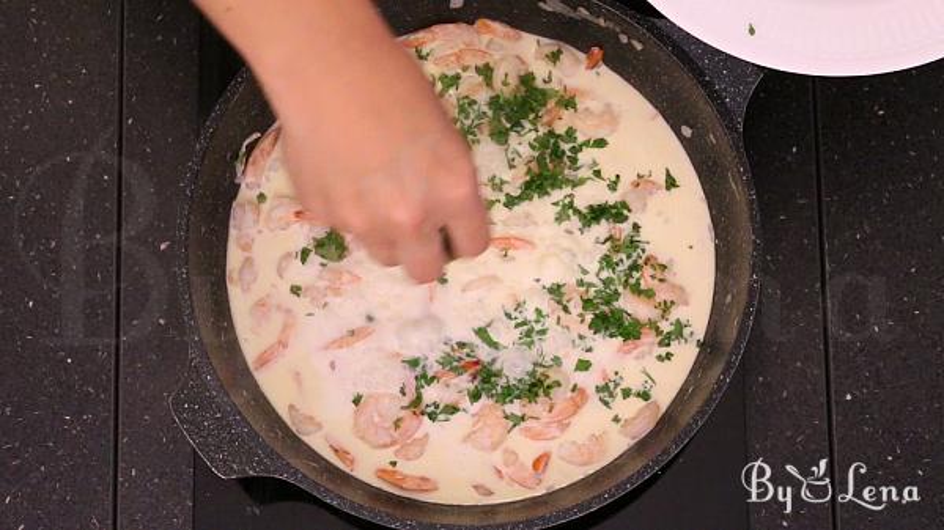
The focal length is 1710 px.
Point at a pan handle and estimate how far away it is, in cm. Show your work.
Location: (219, 426)
Endpoints: (184, 379), (257, 475)
Size in the image = √((257 − 184)² + (475 − 379)²) = 121 px
True size ≈ 6.2 cm
Distance = focal length × true size ÷ size in the image = 1710 × 6.2 ÷ 121 = 87.6 cm
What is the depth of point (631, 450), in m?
0.91
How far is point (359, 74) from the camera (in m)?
0.72
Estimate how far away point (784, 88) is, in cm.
95.6
